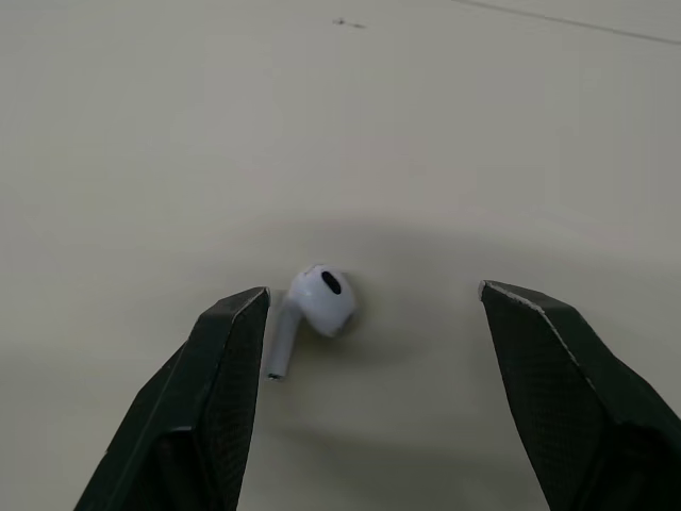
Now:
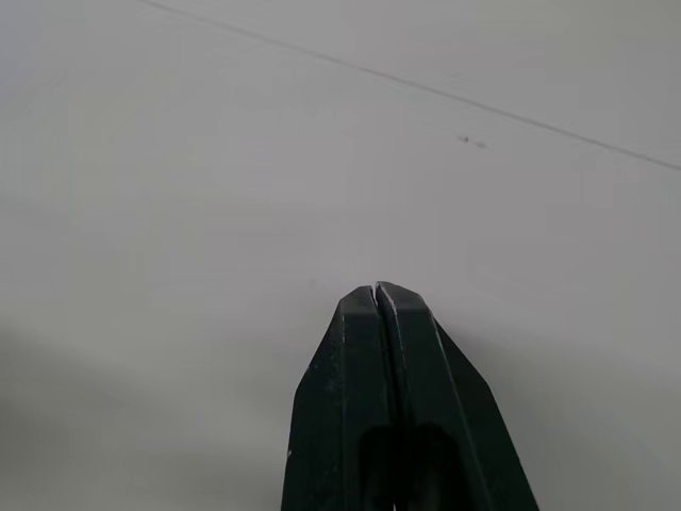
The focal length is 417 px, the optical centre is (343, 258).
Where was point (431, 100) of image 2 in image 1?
out of view
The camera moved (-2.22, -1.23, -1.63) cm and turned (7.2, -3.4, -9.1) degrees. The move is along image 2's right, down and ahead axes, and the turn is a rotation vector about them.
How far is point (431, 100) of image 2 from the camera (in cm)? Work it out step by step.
Same point in image 1: out of view, so can't triangulate
Estimated depth ≈ 19.9 cm
